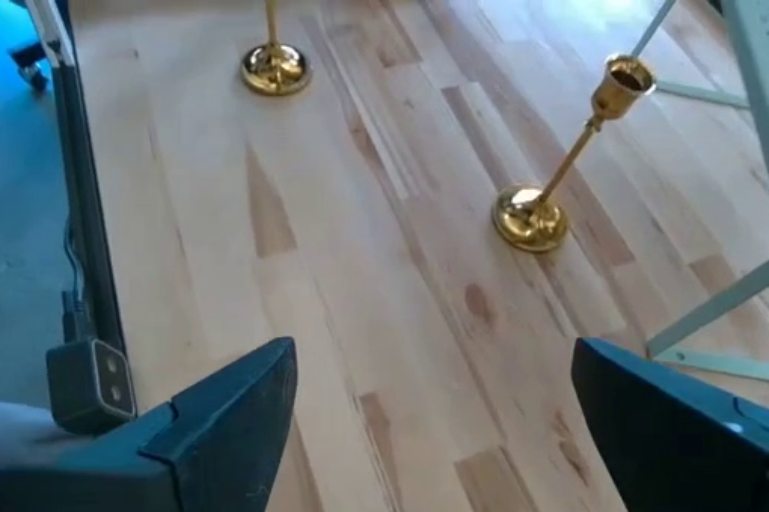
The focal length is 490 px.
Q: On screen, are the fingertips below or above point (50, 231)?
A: The fingertips appear below point (50, 231) in the image.
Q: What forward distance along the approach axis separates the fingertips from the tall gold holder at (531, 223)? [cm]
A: Looks like 30.1 centimeters.
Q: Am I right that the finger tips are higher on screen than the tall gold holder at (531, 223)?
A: No.
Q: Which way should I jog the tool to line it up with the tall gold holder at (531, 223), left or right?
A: That's right.
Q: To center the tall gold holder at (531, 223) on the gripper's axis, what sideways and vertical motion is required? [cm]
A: Shift 10.0 centimeters right and 5.0 centimeters down.
